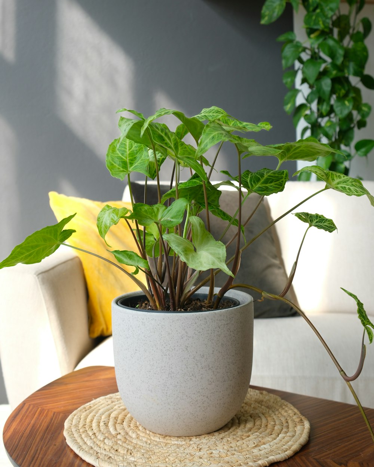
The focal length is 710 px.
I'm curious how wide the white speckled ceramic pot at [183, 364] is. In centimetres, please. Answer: ~17.3cm.
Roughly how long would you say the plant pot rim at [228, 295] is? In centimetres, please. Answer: ~19.0cm.
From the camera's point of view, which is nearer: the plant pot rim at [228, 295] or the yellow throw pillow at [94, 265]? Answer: The plant pot rim.
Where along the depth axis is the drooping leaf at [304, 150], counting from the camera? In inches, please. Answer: ~34.2in.
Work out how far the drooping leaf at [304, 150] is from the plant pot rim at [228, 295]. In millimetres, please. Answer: ~243mm.
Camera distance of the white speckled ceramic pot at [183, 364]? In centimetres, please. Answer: ~87.6cm.
